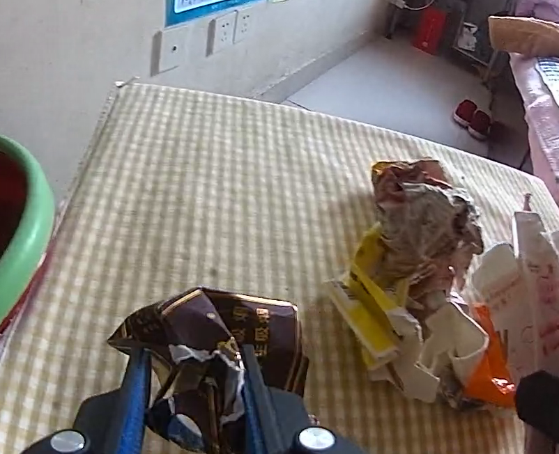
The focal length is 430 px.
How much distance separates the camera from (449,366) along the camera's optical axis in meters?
0.245

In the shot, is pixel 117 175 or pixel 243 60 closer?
pixel 117 175

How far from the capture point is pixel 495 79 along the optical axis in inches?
84.28

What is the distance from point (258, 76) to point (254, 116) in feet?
2.701

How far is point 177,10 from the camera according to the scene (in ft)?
2.324

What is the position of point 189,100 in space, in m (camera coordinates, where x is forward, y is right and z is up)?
(0.418, -0.088, 0.130)

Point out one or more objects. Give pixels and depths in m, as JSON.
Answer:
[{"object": "crumpled brown wrapper", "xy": [211, 364], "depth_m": 0.107}]

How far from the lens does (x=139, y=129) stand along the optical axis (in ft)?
1.190

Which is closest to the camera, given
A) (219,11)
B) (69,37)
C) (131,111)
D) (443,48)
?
(131,111)

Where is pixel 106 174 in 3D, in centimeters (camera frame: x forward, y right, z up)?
(31.2, -13.2, 4.2)

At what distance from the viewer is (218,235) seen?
299 mm

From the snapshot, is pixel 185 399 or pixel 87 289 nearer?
pixel 185 399

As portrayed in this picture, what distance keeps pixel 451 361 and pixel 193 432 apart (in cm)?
19.3

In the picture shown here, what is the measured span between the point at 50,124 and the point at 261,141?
1.261 ft

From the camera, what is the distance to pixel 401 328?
0.224 meters

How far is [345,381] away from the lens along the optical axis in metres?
0.243

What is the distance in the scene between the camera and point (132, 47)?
65.7 cm

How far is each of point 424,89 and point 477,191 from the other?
5.254ft
